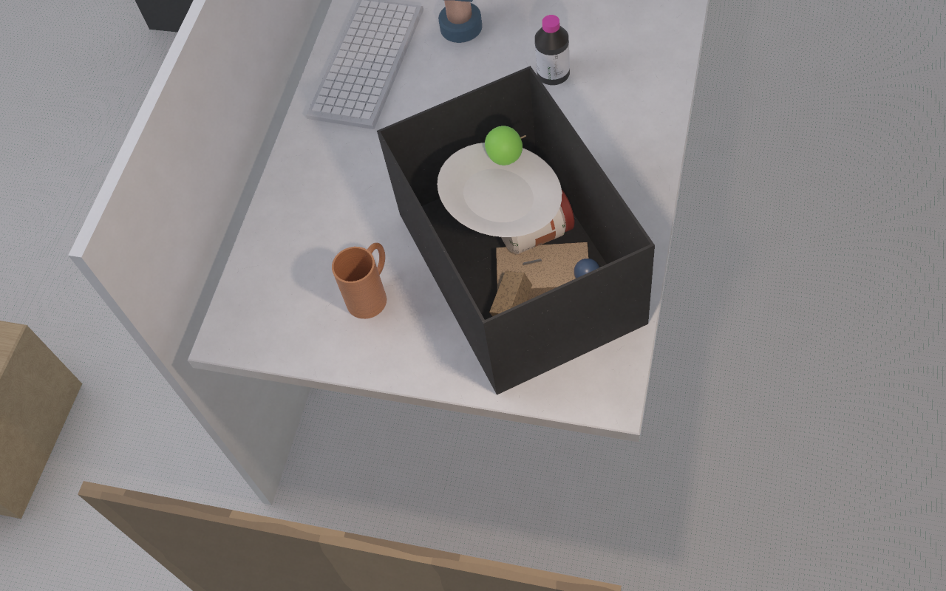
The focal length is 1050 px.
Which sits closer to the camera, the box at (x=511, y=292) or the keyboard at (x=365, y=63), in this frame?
The box.

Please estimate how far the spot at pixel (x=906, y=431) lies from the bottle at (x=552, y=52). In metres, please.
1.10 m.

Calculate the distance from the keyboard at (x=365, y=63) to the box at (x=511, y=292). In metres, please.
0.62 m.

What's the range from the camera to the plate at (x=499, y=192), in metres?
1.60 m.

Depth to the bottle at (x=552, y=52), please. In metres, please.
1.82 m.

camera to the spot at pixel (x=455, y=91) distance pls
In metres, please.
1.91 m.

